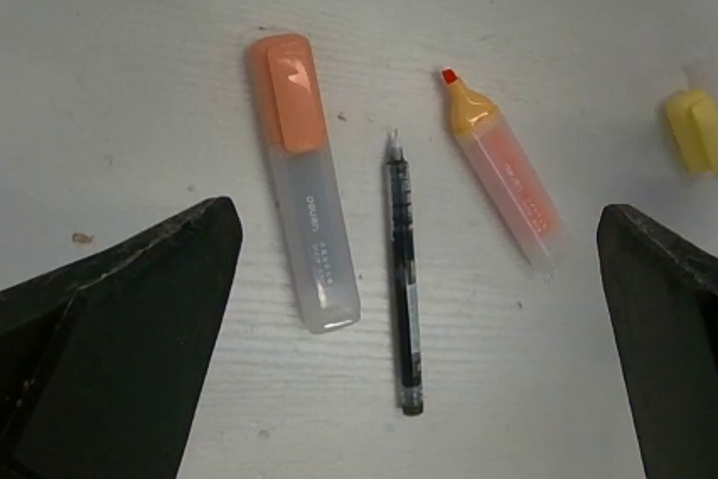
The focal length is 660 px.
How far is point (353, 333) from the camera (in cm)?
27.8
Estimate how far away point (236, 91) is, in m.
0.256
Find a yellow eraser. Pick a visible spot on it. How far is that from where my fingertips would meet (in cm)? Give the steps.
Where the fingertips would meet: at (415, 217), depth ≈ 14.9 cm
Yellow eraser: at (693, 115), depth ≈ 32.8 cm
Ahead = object depth - fingertip depth = 32.8 - 14.9 = 17.9 cm
Right of the fingertips ≈ 13.2 cm
Down from the fingertips ≈ -3.0 cm
Straight-line distance = sqrt(ahead^2 + right^2 + down^2) = sqrt(17.9^2 + 13.2^2 + (-3.0)^2) = 22.4 cm
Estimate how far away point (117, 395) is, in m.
0.097
